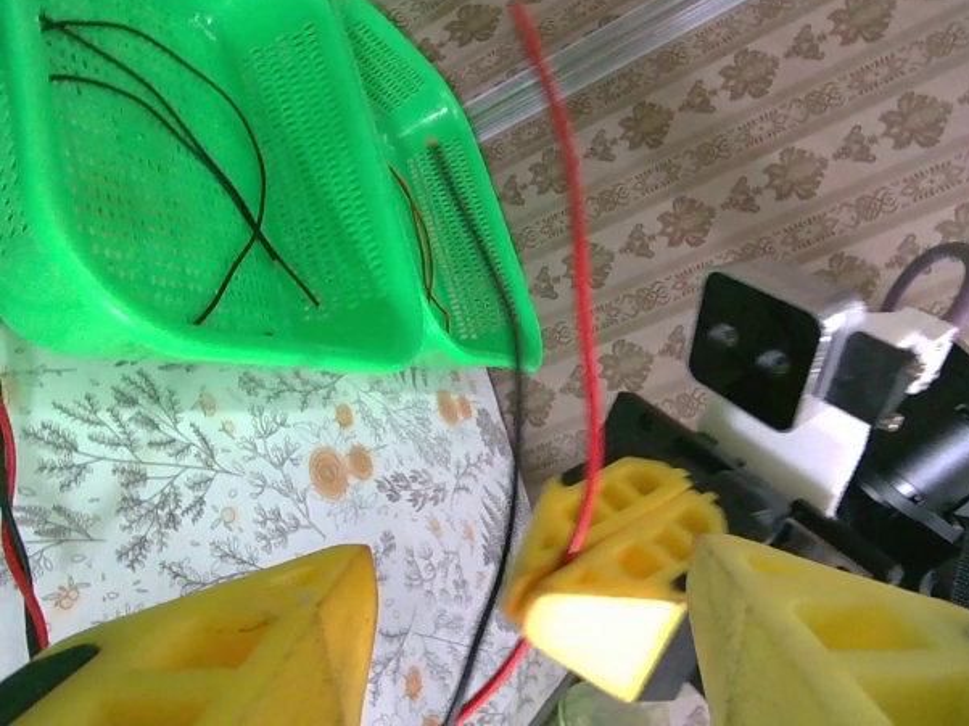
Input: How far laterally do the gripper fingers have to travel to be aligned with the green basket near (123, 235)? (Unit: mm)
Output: 234 mm to the left
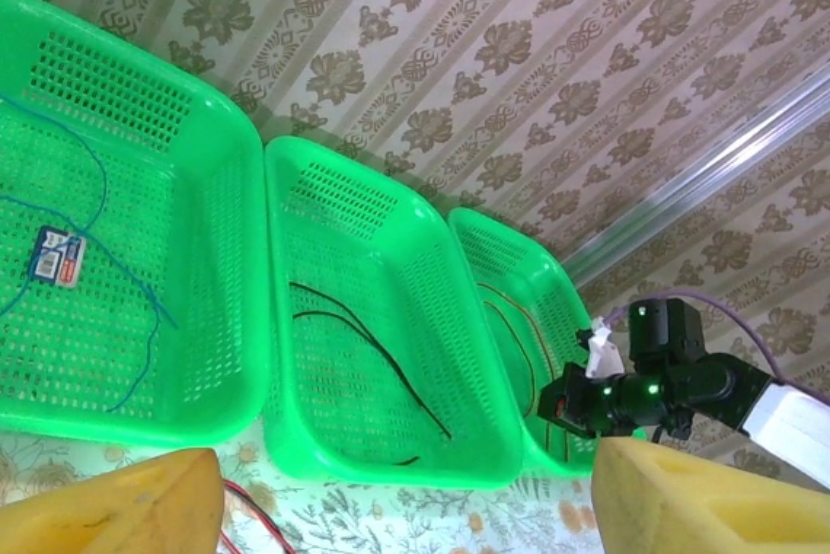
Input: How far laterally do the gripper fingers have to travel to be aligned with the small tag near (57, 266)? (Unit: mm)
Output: 271 mm to the left
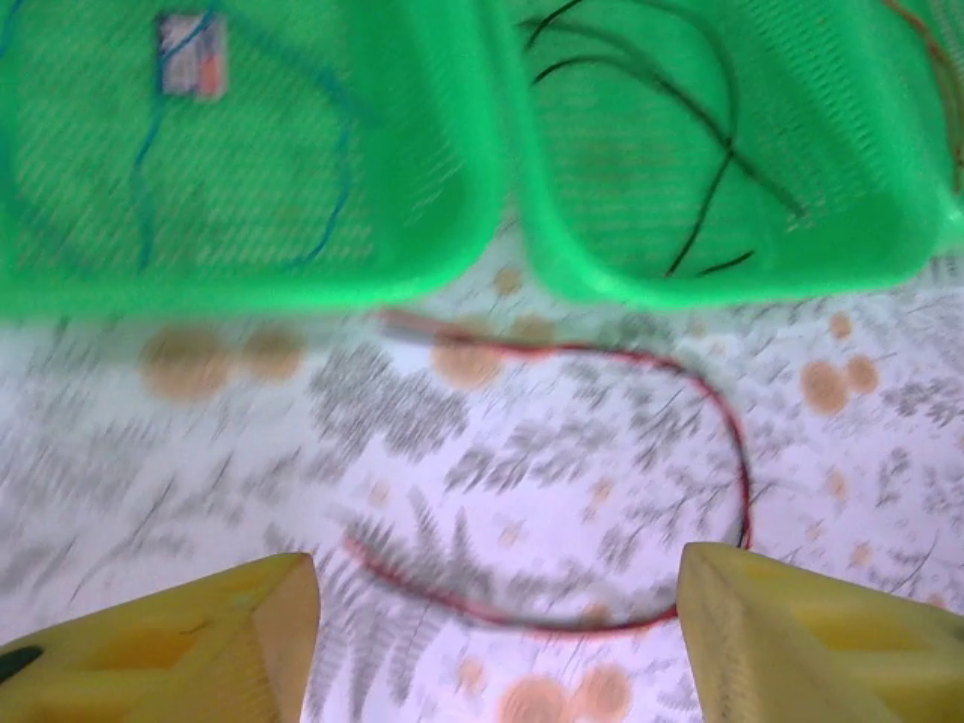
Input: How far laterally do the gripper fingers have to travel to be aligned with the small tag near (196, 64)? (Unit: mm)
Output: 167 mm to the left
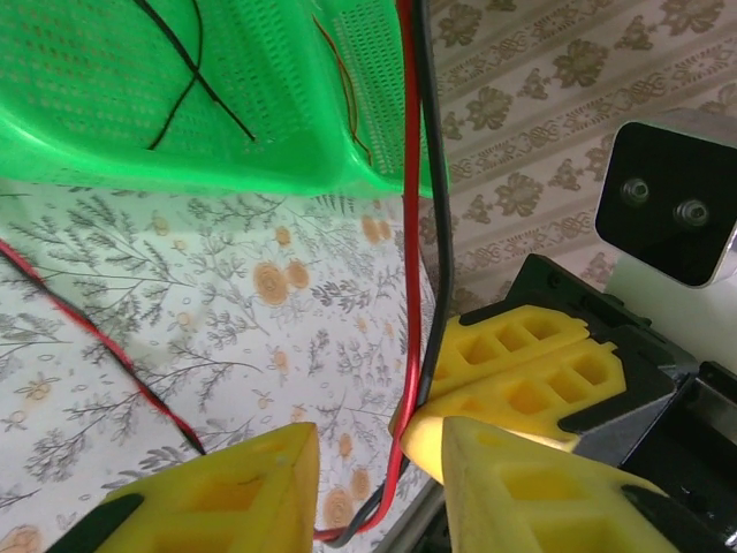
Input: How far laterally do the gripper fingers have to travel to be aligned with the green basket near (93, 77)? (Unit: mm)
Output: 190 mm to the left
